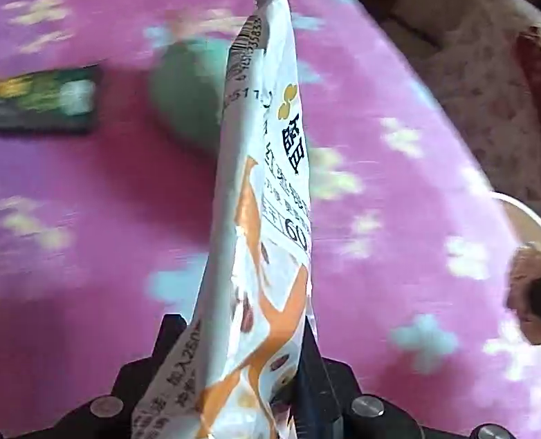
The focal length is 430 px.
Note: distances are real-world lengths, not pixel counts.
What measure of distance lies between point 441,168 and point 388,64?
12.7 cm

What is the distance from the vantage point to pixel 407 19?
1.519 meters

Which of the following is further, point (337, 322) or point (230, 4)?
point (230, 4)

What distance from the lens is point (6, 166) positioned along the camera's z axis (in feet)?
0.591

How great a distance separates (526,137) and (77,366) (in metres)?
0.870

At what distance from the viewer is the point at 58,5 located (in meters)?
0.261

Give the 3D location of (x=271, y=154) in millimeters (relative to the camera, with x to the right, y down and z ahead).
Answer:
(0, -15, 97)

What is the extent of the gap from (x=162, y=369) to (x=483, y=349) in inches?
8.80

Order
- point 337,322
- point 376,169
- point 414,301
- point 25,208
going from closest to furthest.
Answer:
point 25,208, point 337,322, point 414,301, point 376,169

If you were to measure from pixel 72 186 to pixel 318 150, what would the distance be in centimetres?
15.1

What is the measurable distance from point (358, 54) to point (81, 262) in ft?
1.005

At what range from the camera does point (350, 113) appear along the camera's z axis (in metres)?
0.305

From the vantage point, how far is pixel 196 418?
0.217ft

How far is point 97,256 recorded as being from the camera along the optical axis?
17.6 cm

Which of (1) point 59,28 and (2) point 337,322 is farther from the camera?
(1) point 59,28

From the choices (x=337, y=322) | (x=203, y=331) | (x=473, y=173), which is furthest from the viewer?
(x=473, y=173)

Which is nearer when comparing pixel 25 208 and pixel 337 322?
pixel 25 208

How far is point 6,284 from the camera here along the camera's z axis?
15.2 cm

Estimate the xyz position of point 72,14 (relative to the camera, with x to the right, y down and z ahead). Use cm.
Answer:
(-14.2, -15.2, 26.0)

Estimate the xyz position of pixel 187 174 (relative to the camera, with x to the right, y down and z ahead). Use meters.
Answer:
(-0.043, -0.024, 0.219)

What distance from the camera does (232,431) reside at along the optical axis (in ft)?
0.231

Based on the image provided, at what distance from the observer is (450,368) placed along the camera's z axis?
0.215 m

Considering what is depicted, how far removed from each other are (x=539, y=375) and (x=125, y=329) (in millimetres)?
270
